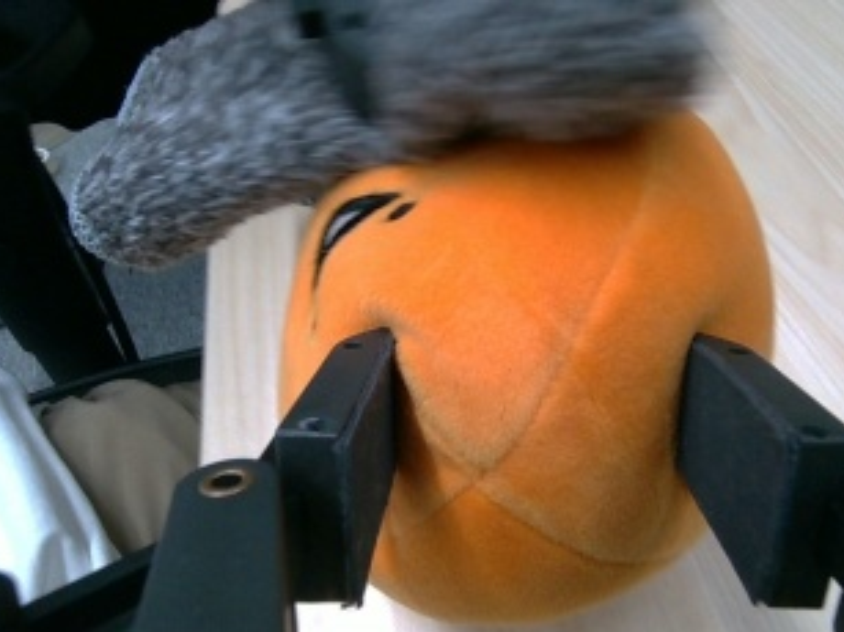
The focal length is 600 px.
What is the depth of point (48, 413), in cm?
31.1
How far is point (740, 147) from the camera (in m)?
0.269
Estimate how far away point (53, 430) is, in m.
0.291
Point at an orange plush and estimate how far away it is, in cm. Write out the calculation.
Pixel: (545, 259)
Endpoints: (497, 142), (563, 613)
Size in pixels = sqrt((563 - 497)**2 + (613 - 142)**2) = 476 px
Actual size ~ 7.3 cm
Distance from the camera = focal length * actual size / size in pixels = 600 * 7.3 / 476 = 9.2 cm
